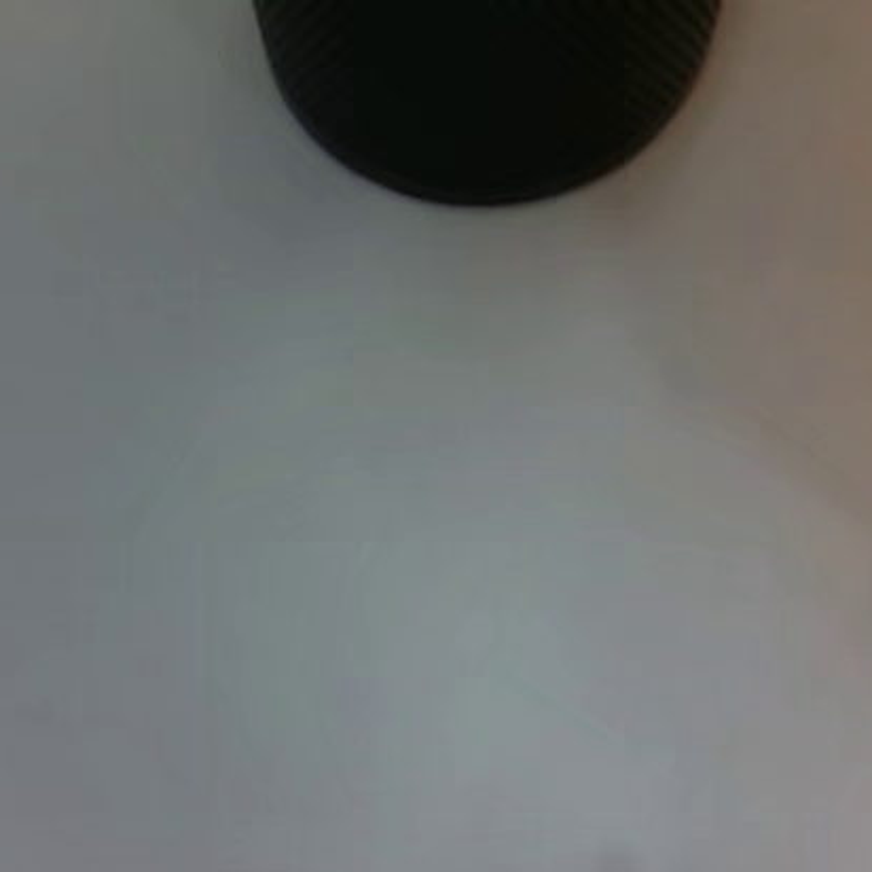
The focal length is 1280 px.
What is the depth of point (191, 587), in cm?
21.1
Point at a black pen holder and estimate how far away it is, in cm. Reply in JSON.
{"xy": [481, 87], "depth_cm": 19.6}
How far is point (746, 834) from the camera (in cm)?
19.4
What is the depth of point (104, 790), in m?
0.204
